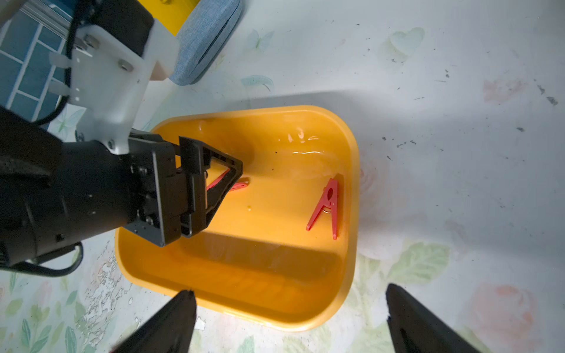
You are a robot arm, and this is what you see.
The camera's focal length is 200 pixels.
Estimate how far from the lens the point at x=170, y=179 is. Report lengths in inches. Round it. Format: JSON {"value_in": 5}
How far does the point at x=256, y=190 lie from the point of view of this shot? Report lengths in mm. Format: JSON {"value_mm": 244}
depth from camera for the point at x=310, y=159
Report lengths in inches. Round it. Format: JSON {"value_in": 9}
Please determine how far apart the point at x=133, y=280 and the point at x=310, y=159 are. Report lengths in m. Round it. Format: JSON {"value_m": 0.22}
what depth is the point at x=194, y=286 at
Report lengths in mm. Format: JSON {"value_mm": 200}
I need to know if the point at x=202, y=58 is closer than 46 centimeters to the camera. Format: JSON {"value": true}
